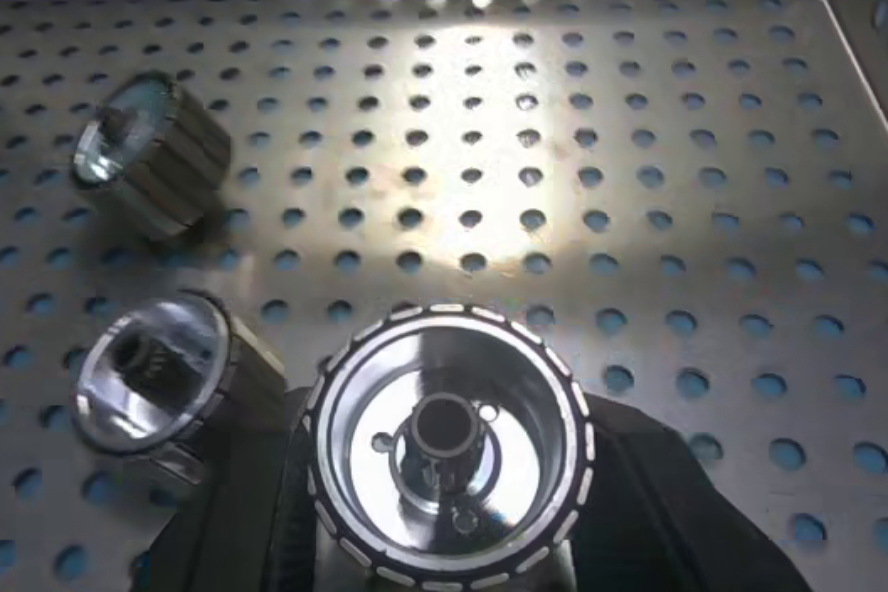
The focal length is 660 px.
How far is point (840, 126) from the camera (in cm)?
17.0
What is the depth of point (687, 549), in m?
0.066
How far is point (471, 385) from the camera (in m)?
0.097
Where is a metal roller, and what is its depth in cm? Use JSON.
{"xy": [153, 153], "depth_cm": 15.6}
